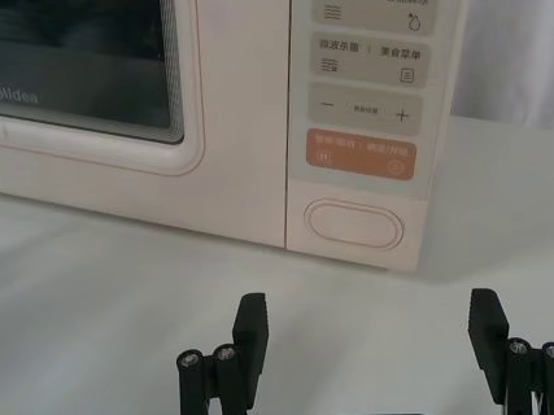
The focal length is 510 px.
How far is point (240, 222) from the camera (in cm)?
31.3
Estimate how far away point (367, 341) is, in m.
0.27
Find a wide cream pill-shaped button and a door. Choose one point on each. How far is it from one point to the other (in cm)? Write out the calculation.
Wide cream pill-shaped button: at (354, 223), depth ≈ 29.4 cm
Door: at (61, 17), depth ≈ 27.9 cm
Offset in the image plane ≈ 19.9 cm
Depth offset = 29.4 − 27.9 = 1.5 cm
Total distance = √(offset in the image plane² + depth offset²) = √(19.9² + 1.5²) = 20.0 cm
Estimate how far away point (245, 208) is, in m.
0.31
